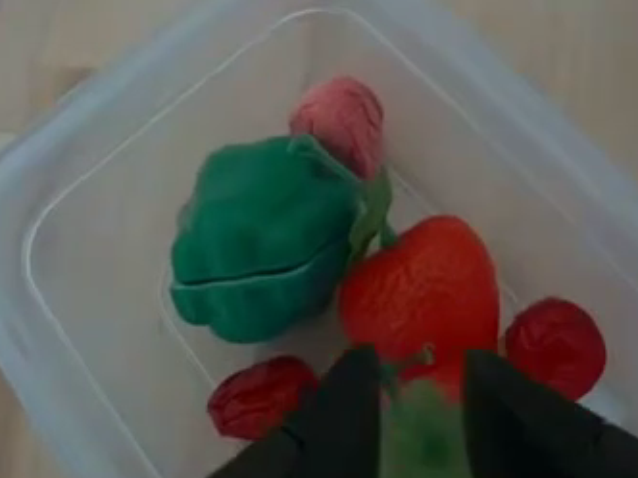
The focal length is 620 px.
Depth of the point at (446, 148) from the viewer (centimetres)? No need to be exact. 19 cm
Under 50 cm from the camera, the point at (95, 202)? yep
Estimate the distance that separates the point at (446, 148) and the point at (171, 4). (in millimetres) 110 mm
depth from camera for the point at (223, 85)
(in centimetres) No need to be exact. 21 cm
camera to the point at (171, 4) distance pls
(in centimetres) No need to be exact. 22 cm
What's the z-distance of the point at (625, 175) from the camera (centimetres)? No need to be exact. 18 cm
